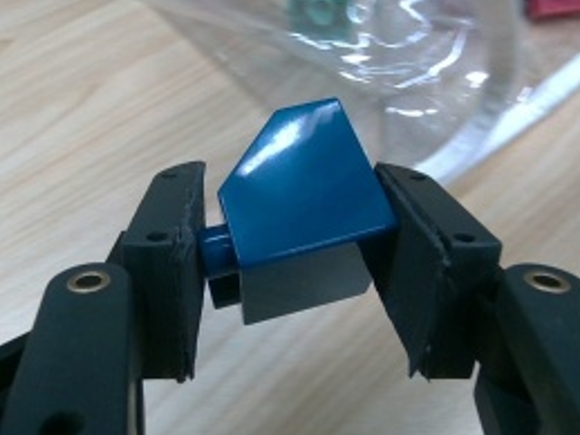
[request] Depth to the point at <337, 79>, please. (Unit: mm) Roughly is fine.
[reply] 223 millimeters
[request] Depth to the block at <301, 191>, please. (Unit: mm) Roughly is fine.
[reply] 100 millimeters
[request] Depth to the point at <256, 43>, please. (Unit: mm) Roughly is fine.
[reply] 237 millimeters
[request] Depth to the point at <354, 207>, please. (Unit: mm) Roughly is fine.
[reply] 99 millimeters
